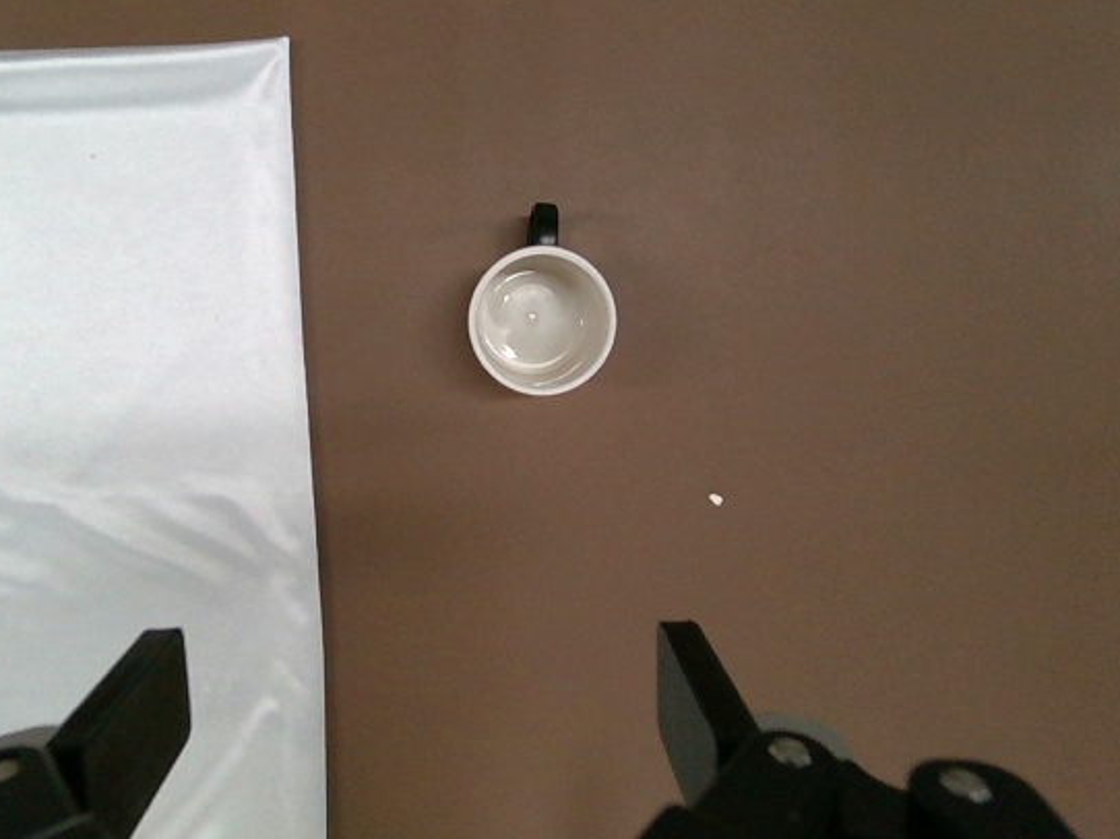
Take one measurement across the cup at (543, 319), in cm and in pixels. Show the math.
True span ≈ 10.6 cm
Edge pixels: (498, 381), (586, 261)
Span in pixels = √((586 - 498)² + (381 - 261)²) = 149 px
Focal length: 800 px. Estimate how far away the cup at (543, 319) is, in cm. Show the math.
Distance from the camera = focal length · true span / span in pixels = 800 · 10.6 / 149 = 56.9 cm
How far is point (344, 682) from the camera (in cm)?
60.7
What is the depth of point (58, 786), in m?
0.103
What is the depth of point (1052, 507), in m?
0.606
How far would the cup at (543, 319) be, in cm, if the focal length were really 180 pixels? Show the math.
Distance from the camera = focal length · true span / span in pixels = 180 · 10.6 / 149 = 12.8 cm
